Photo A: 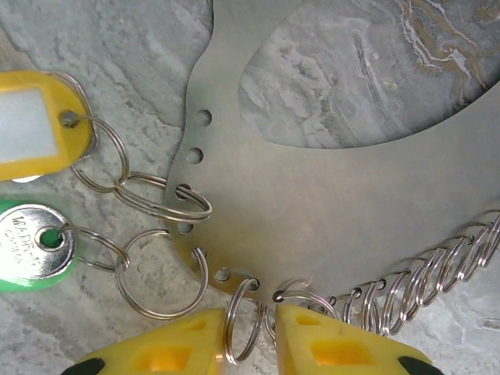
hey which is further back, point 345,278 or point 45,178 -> Point 345,278
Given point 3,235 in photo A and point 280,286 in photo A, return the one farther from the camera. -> Point 280,286 in photo A
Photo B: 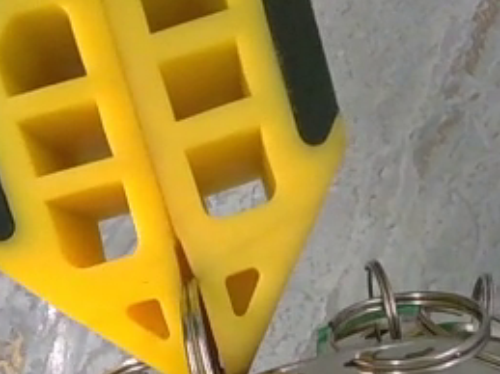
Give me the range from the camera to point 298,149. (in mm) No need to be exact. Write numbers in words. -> Ninety-nine millimetres
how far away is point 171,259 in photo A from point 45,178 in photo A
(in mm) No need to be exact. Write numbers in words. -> Thirty-seven millimetres
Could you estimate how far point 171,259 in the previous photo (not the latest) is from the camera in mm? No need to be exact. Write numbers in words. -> Ninety-two millimetres
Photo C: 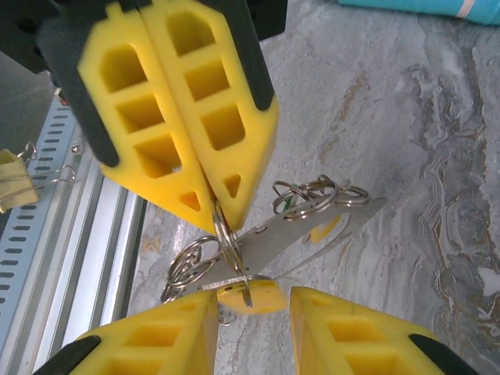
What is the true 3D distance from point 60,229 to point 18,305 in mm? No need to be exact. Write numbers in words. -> Seventy millimetres
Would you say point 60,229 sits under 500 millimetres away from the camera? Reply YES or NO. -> YES
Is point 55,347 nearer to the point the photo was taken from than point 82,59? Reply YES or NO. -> NO
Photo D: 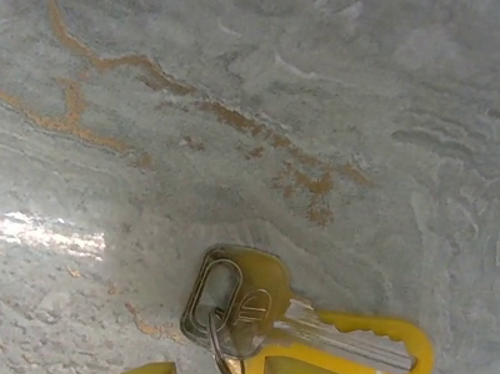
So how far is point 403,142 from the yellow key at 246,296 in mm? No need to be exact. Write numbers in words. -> Forty-six millimetres
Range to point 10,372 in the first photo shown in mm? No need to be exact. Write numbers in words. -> Eighty-five millimetres
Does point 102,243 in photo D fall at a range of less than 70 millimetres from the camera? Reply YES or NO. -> NO
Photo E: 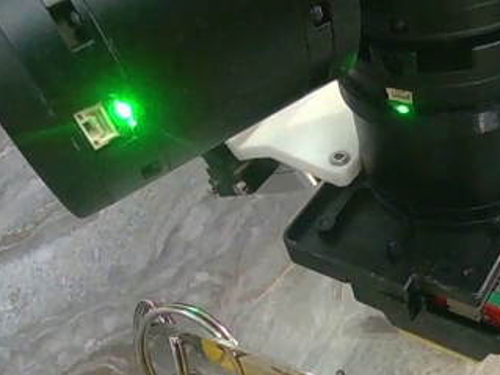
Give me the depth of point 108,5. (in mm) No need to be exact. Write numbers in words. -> Ninety-one millimetres
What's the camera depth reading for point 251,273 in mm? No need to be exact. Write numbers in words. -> Three hundred nine millimetres
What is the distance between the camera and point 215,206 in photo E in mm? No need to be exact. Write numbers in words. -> Three hundred forty-seven millimetres
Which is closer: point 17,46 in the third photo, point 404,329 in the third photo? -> Point 404,329 in the third photo
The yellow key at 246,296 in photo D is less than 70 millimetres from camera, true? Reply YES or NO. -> NO
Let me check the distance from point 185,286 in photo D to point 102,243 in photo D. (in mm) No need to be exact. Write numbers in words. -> Twenty millimetres
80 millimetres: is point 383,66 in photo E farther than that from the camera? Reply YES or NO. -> YES
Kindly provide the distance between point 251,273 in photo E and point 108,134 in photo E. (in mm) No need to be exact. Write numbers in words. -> Two hundred eighteen millimetres
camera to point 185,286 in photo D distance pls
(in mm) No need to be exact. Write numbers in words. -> One hundred six millimetres
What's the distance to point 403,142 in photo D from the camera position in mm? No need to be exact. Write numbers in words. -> One hundred millimetres
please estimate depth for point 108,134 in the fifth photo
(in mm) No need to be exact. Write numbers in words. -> Ninety-nine millimetres
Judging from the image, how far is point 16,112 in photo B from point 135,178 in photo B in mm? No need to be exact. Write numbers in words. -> Seventeen millimetres
